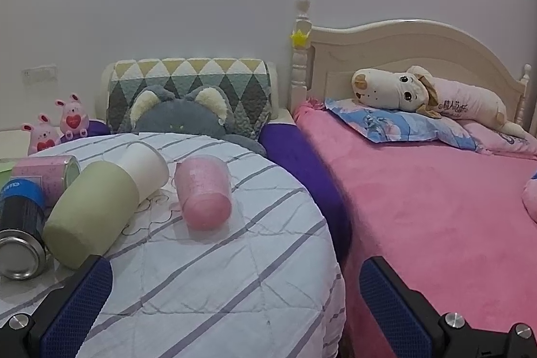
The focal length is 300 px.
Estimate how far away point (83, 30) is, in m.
1.132
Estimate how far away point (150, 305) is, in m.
0.221
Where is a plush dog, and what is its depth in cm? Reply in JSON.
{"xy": [414, 91], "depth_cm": 103.8}
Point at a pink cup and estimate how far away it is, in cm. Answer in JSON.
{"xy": [203, 186], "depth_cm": 30.6}
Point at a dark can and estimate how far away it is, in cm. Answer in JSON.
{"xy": [16, 253], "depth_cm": 21.2}
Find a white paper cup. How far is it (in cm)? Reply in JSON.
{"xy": [142, 162], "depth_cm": 33.4}
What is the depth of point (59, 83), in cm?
124.8
